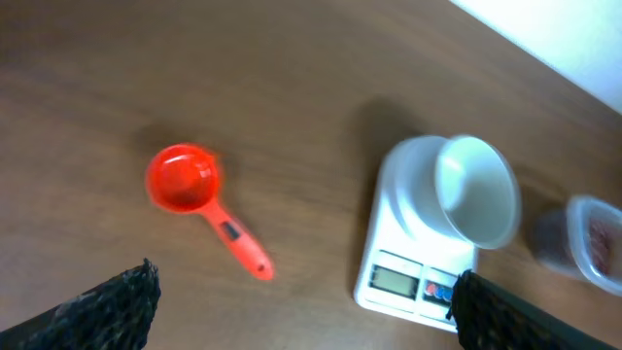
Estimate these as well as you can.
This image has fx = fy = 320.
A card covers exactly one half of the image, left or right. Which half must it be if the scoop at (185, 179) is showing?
right

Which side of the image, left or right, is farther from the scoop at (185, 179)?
right

